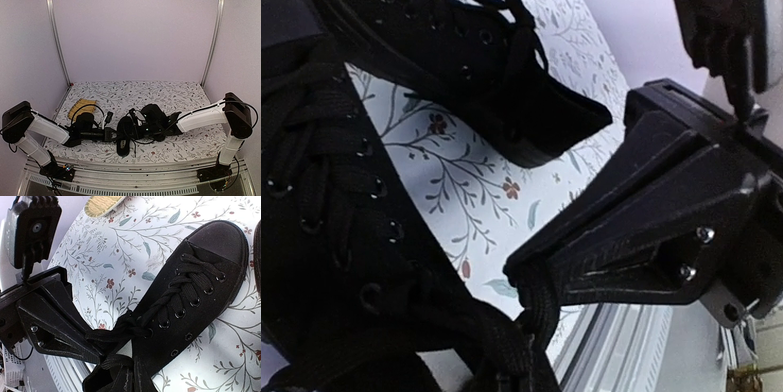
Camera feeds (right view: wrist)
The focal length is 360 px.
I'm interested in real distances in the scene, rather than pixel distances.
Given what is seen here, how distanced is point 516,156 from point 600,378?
0.666 feet

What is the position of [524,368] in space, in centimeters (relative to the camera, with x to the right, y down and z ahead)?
(0.1, 4.0, 7.9)

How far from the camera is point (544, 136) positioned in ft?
0.805

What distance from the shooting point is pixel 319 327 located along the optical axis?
0.329 feet

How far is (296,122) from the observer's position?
10.4 cm

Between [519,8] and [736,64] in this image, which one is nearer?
[736,64]

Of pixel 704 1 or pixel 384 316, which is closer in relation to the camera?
pixel 704 1

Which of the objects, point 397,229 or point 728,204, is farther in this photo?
point 397,229

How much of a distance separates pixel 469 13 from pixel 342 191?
138mm

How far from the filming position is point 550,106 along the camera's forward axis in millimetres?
227

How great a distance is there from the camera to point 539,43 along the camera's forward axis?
20.4cm

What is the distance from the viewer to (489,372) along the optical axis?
0.077 m

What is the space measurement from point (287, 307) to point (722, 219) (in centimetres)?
14.0

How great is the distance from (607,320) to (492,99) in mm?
231

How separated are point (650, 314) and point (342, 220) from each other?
400mm

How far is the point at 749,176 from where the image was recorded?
0.317 ft

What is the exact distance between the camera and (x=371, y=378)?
107mm

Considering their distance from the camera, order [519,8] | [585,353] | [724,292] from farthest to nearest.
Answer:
[585,353] > [519,8] > [724,292]

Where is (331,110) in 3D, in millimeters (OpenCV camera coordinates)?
(-66, -29, 111)

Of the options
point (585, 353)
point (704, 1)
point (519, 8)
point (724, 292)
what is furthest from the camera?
point (585, 353)

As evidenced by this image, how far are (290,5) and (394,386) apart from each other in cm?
14.9

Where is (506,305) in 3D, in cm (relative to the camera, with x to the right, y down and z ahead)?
(-1.0, 7.0, 22.5)

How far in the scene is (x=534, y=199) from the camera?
0.283 meters
